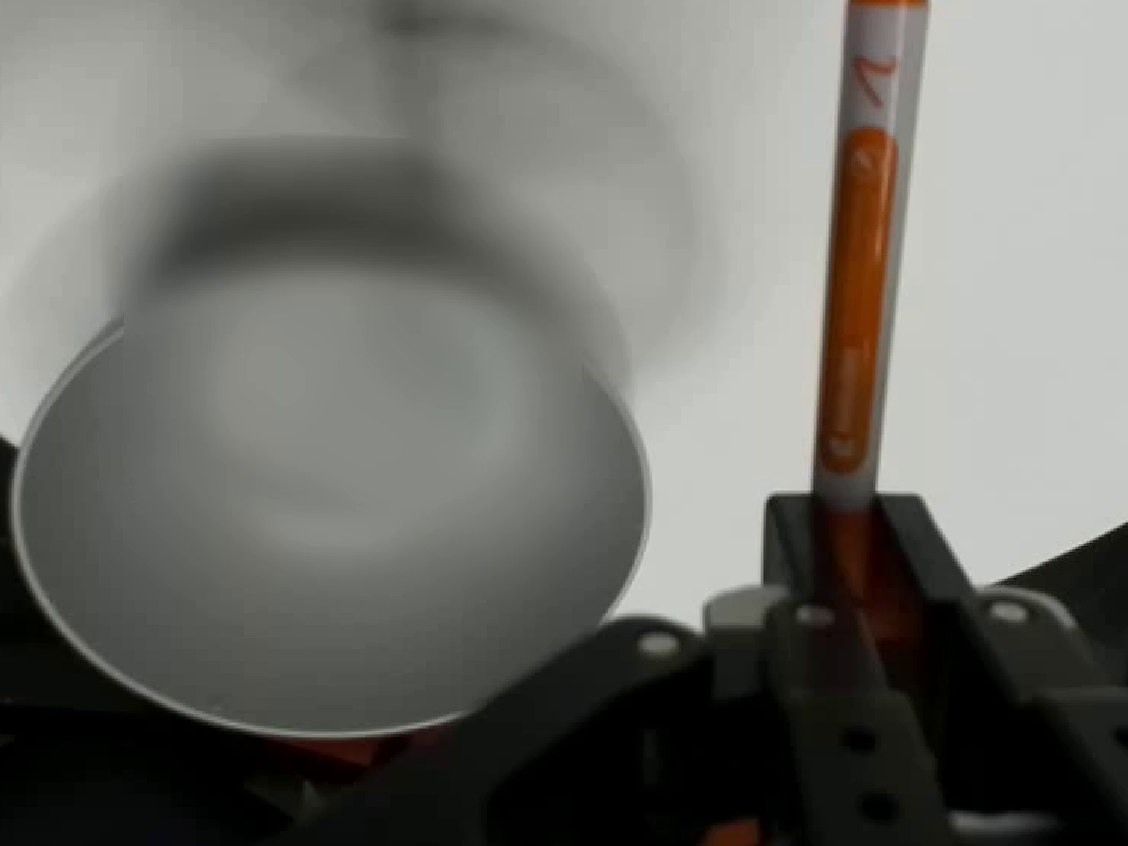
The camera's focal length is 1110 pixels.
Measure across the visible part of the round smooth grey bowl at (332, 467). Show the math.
Actual span ≈ 17.1 cm
Edge pixels: (12, 500), (646, 500)
Span in pixels = 646 - 12 = 634 px
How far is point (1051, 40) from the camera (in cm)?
34.0
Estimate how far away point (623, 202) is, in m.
0.346
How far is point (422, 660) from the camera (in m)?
0.368
